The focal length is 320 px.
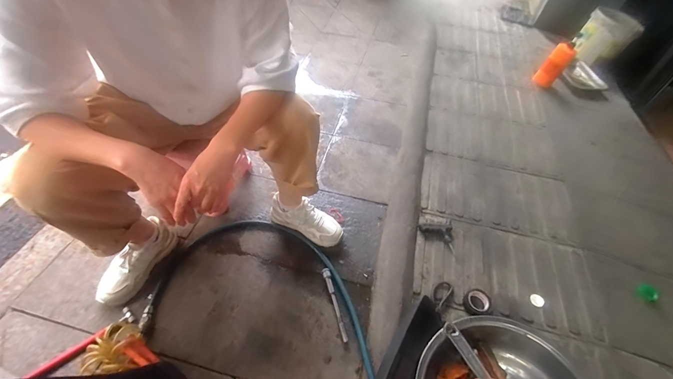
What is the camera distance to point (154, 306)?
79.1 centimetres

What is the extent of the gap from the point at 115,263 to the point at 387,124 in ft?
3.352

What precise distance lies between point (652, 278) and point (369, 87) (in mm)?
1179

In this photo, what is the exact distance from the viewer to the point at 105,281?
76.6cm

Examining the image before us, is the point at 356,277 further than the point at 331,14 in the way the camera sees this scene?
No

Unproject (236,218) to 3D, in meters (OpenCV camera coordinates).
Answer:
(-0.308, 0.089, 0.996)

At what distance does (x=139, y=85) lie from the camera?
24.24 inches

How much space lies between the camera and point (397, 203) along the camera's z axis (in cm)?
104.0

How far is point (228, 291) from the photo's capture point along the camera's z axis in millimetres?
849

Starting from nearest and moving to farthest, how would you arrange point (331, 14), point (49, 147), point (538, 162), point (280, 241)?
point (49, 147), point (280, 241), point (538, 162), point (331, 14)

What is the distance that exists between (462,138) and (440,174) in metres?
0.228

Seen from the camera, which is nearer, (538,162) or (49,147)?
(49,147)

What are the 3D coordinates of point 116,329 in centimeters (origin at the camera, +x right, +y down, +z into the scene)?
(-48.5, 30.9, 71.1)

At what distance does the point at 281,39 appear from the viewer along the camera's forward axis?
1.919ft

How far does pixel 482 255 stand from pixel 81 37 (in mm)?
1035

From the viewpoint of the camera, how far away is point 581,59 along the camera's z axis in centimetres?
169.8

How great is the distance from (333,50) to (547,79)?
3.375 ft

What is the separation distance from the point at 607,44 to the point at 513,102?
2.250 feet

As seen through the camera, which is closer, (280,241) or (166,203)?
(166,203)

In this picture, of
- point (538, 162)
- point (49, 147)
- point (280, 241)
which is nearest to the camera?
point (49, 147)

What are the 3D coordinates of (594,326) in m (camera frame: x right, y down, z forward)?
(0.659, 0.351, 0.826)

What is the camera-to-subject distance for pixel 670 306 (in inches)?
40.84

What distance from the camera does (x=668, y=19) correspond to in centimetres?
144.8
